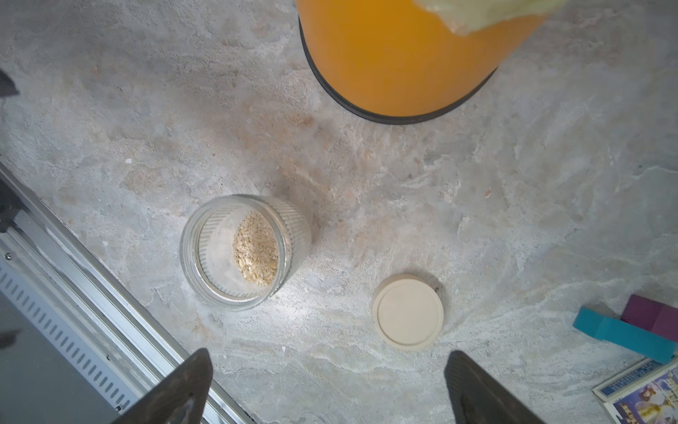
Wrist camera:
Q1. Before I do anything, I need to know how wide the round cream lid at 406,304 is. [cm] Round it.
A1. 8cm

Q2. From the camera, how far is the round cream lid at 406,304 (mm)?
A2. 280mm

